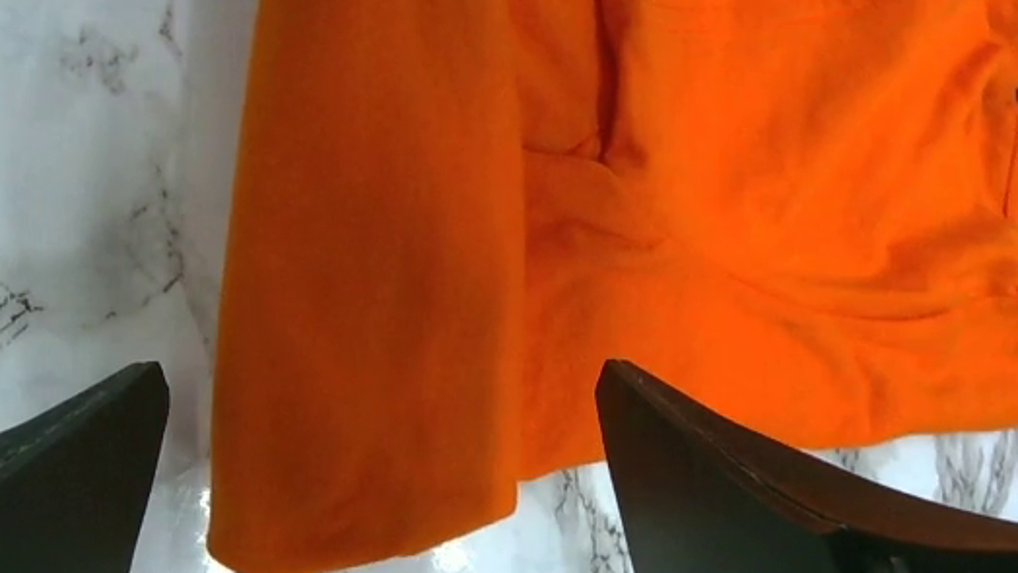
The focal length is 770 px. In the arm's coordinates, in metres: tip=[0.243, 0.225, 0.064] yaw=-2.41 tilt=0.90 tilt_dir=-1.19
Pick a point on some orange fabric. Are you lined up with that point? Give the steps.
Orange fabric: pixel (647, 90)
Spot straight below the gripper: (354, 370)
Error right in the image ≈ 0.096 m
Error up in the image ≈ 0.070 m
Image right, in the arm's axes = (cos(yaw), sin(yaw)) = (cos(-2.41), sin(-2.41)) = (-0.744, -0.668)
Image up, in the arm's axes = (-sin(yaw), cos(yaw)) = (0.668, -0.744)
Move = error right × image right + error up × image up = 0.096 × (-0.744, -0.668) + 0.070 × (0.668, -0.744) = (-0.025, -0.116) m
Target = tip + move = (0.243, 0.225) + (-0.025, -0.116) = (0.218, 0.109) m
Distance to move = √((-0.025)² + (-0.116)²) = 0.119 m
Lined up (within 0.02 m)? 0.119 ≥ 0.02, so no
